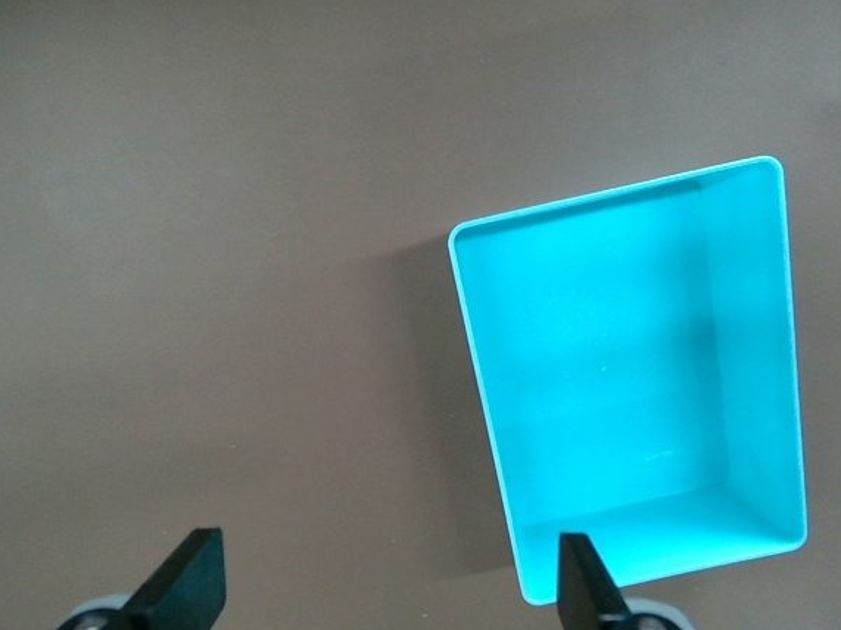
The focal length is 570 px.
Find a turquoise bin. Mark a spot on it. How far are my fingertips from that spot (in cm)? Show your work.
Where the fingertips would meet: pixel (396, 545), depth ≈ 16.4 cm
Turquoise bin: pixel (628, 312), depth ≈ 51.8 cm
Forward = object depth - fingertip depth = 51.8 - 16.4 = 35.4 cm
Right of the fingertips ≈ 18.8 cm
Down from the fingertips ≈ -8.3 cm
Total distance = √(forward² + right² + down²) = √(35.4² + 18.8² + (-8.3)²) = 40.9 cm
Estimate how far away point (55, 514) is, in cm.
54.5
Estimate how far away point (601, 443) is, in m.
0.546
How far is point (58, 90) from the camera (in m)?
0.462
